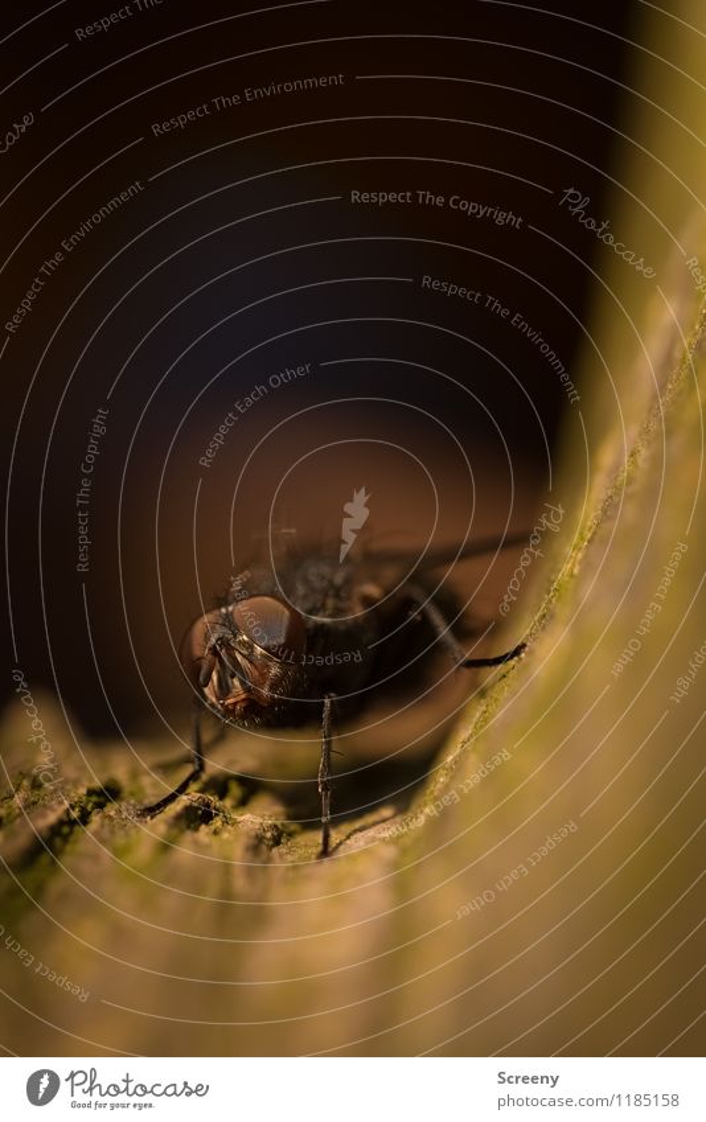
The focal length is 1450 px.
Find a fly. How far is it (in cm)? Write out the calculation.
Position in the image: (319, 645)
Edges: (139, 812), (525, 539)
Size in the image = sqrt((525 - 139)^2 + (812 - 539)^2) = 473 px
Real size ≈ 1.0 cm
Depth = focal length * real size / size in the image = 1450 * 1.0 / 473 = 3.1 cm
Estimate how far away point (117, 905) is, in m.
0.032
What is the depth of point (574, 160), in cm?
3.2
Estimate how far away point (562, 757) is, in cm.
3.1
